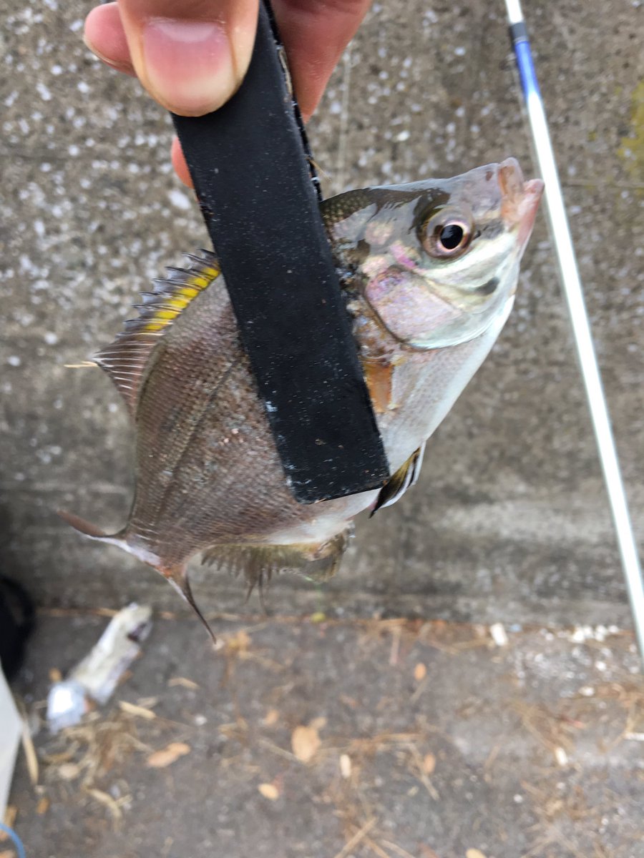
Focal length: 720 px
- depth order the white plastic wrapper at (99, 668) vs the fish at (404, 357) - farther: white plastic wrapper
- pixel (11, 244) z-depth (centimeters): 29.1
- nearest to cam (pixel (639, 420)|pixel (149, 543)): pixel (149, 543)
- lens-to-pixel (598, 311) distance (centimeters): 30.0
